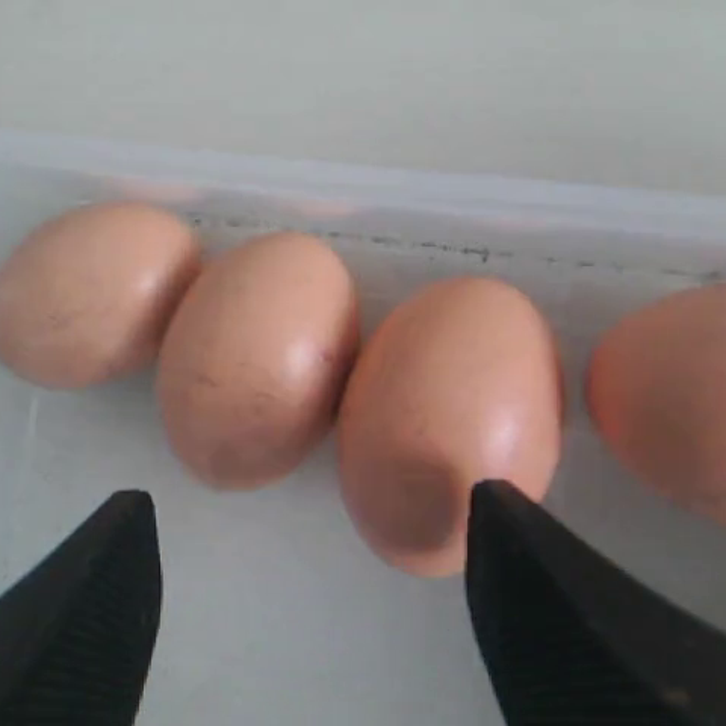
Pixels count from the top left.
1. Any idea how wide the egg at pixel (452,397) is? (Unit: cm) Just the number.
4.1
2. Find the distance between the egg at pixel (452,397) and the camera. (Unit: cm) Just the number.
13.3
